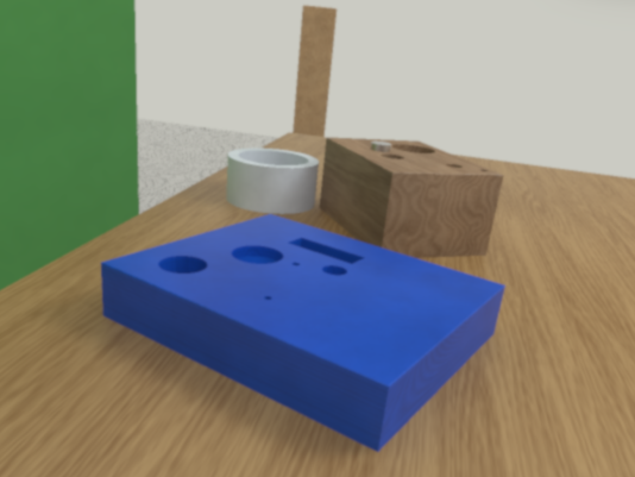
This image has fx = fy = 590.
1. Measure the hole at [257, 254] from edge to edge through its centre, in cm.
3
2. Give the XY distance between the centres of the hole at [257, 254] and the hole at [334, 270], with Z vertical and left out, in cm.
5
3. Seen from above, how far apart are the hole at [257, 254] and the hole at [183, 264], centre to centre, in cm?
5
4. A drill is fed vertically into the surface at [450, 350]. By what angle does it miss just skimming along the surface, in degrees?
0
